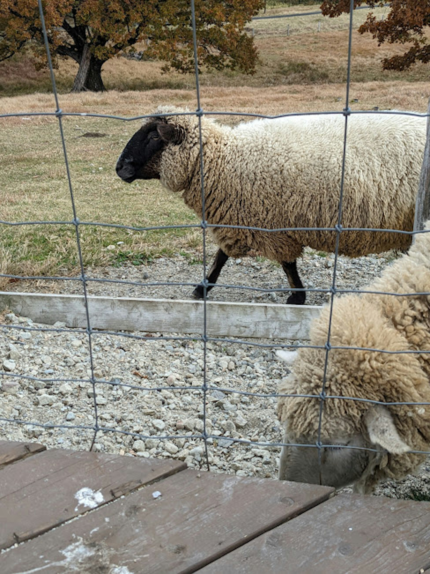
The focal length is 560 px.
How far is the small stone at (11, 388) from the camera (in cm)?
368.9
